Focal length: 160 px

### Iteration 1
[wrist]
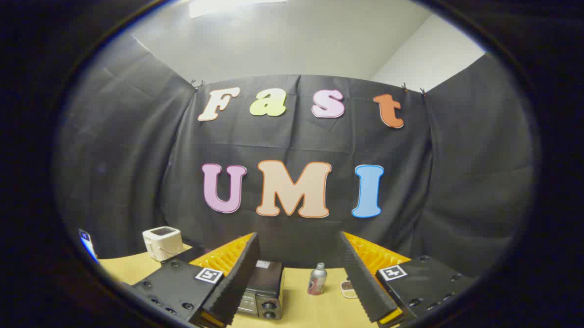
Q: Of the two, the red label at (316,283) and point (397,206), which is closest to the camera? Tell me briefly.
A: The red label at (316,283), it seems.
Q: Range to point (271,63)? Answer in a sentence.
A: It's 1815 millimeters away.
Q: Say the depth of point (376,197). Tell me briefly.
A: Close to 705 millimeters.

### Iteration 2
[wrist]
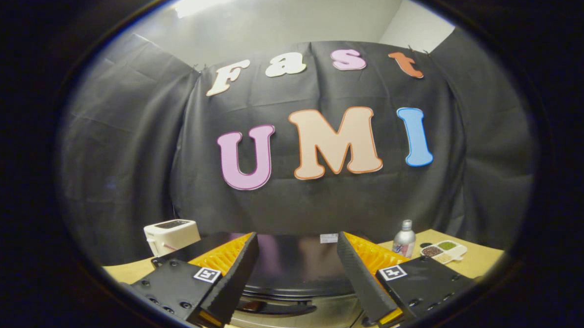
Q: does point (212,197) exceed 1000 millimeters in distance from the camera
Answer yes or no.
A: No.
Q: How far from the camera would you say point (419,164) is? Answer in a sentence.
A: Its depth is about 529 millimeters.
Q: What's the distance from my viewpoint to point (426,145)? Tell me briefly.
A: Somewhere near 527 millimeters.
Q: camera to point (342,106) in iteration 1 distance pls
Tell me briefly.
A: 842 millimeters.
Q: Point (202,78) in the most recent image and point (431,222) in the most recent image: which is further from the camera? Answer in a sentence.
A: That would be point (202,78) in the most recent image.

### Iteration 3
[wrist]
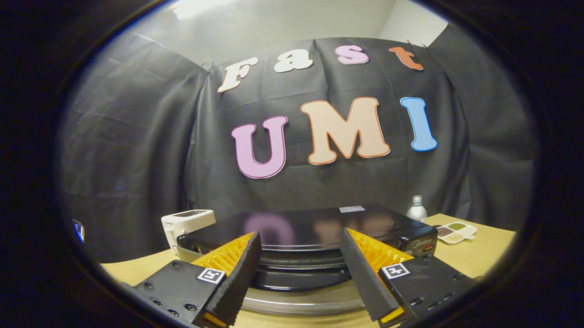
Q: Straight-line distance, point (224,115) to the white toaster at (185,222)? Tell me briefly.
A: Straight line: 715 millimeters.

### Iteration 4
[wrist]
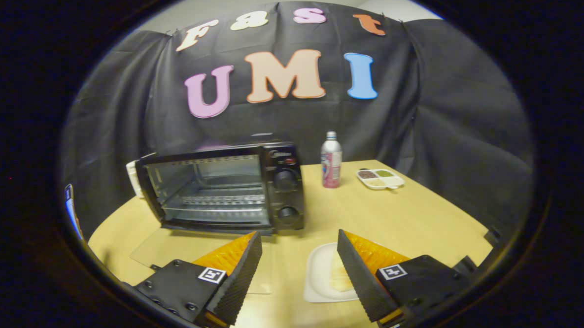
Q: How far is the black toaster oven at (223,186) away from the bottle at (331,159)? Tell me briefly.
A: About 346 millimeters, straight-line.
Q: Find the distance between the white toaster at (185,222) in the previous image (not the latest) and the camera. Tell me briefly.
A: Depth: 394 millimeters.
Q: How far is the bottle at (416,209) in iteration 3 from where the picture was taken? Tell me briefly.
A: About 318 millimeters from the camera.
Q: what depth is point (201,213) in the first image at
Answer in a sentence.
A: Point (201,213) in the first image sits about 825 millimeters away.
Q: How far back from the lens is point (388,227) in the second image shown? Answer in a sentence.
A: The camera is 539 millimeters from point (388,227) in the second image shown.
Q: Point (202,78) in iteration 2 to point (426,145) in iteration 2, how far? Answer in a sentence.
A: I get 1506 millimeters.
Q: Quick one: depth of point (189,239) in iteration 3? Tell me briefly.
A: Around 173 millimeters.
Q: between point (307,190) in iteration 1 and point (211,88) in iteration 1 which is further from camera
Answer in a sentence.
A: That would be point (211,88) in iteration 1.
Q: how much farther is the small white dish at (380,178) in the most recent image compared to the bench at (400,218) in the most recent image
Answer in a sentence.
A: My estimate is 207 millimeters.
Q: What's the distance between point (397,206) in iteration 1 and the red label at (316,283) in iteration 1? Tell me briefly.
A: About 580 millimeters apart.
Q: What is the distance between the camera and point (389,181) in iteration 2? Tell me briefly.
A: Roughly 557 millimeters.
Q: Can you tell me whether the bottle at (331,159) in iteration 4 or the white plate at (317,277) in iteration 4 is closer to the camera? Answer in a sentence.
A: The white plate is closest.
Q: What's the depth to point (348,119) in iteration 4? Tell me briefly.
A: About 719 millimeters.
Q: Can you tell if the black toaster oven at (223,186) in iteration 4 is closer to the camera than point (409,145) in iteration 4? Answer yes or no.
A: Yes.
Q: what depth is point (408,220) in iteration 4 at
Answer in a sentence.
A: The depth is 284 millimeters.
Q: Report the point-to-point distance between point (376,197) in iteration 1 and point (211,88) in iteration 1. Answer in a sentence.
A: That's roughly 1447 millimeters.
